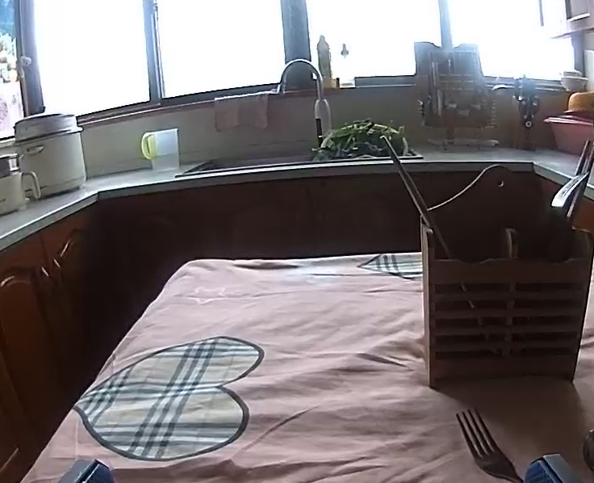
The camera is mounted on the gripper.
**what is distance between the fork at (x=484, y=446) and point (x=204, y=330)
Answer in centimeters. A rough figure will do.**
Approx. 34 cm

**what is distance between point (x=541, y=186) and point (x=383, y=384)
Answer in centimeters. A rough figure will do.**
Approx. 119 cm

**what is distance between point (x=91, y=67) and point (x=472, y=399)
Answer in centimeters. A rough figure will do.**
Approx. 242 cm

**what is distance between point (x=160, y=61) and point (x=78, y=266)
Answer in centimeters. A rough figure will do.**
Approx. 119 cm

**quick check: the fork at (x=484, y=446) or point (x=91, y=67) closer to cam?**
The fork at (x=484, y=446)

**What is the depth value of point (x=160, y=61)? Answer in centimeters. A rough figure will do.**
Approx. 221 cm

